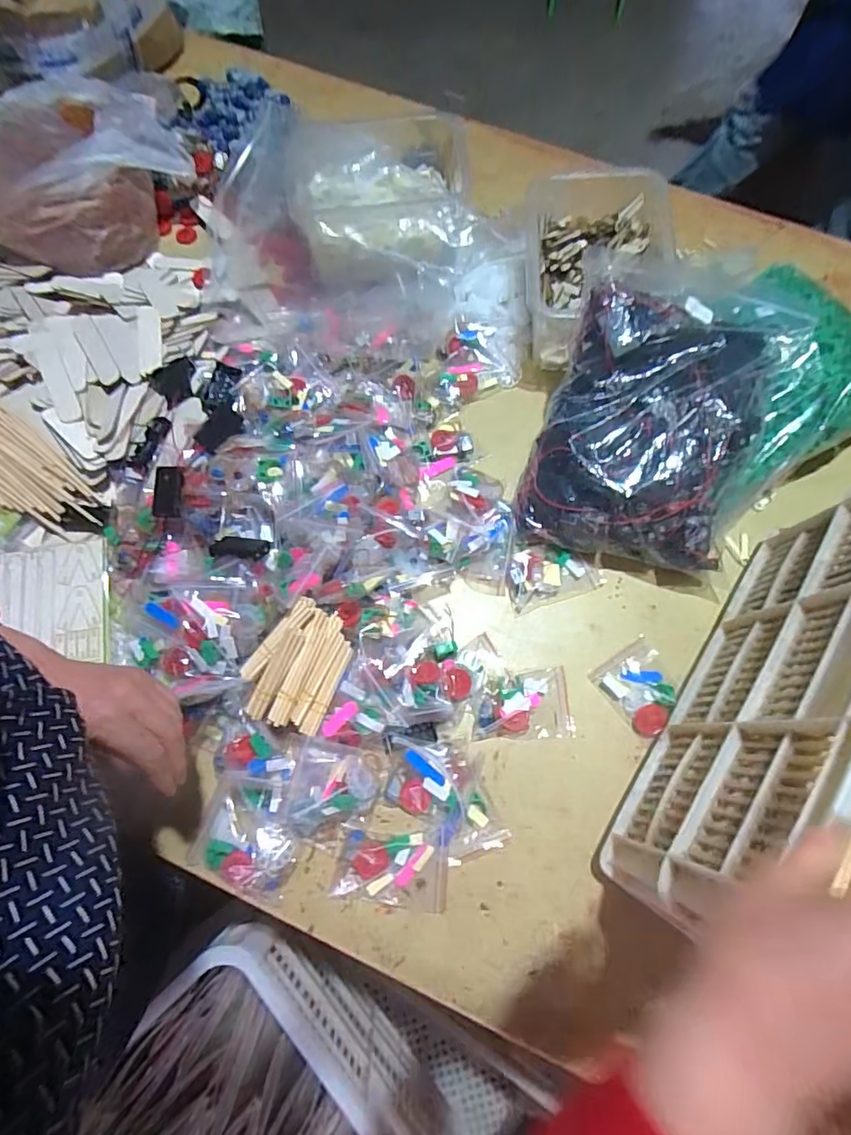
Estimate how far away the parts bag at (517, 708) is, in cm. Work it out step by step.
Opposite edges: (473, 706), (569, 706)
Actual size: about 10.7 cm
Apparent size = 569 - 473 = 96 px
Focal length: about 520 px
Depth = focal length * actual size / apparent size = 520 * 10.7 / 96 = 58.0 cm
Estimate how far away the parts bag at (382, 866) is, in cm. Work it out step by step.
Opposite edges: (335, 870), (447, 869)
Actual size: about 11.3 cm
Apparent size = sqrt((447 - 335)^2 + (870 - 869)^2) = 112 px
Depth = focal length * actual size / apparent size = 520 * 11.3 / 112 = 52.5 cm
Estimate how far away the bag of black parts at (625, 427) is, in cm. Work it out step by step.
Opposite edges: (672, 301), (586, 556)
Actual size: about 31.9 cm
Apparent size = sqrt((672 - 586)^2 + (556 - 301)^2) = 269 px
Depth = focal length * actual size / apparent size = 520 * 31.9 / 269 = 61.7 cm
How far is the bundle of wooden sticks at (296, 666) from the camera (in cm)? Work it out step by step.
Opposite edges: (311, 599), (257, 721)
Actual size: about 13.9 cm
Apparent size = sqrt((311 - 257)^2 + (721 - 599)^2) = 133 px
Depth = focal length * actual size / apparent size = 520 * 13.9 / 133 = 54.3 cm
